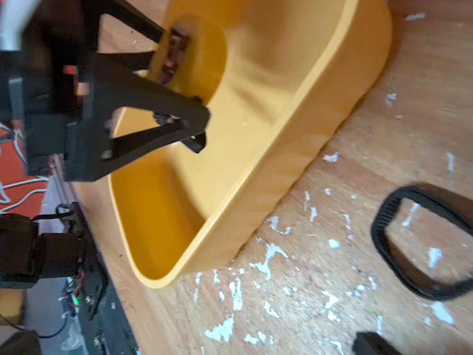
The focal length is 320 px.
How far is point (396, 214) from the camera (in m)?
0.17
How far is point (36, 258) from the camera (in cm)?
45.4
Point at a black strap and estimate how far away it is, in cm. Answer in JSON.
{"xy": [423, 286], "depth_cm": 15.8}
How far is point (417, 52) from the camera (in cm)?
17.4
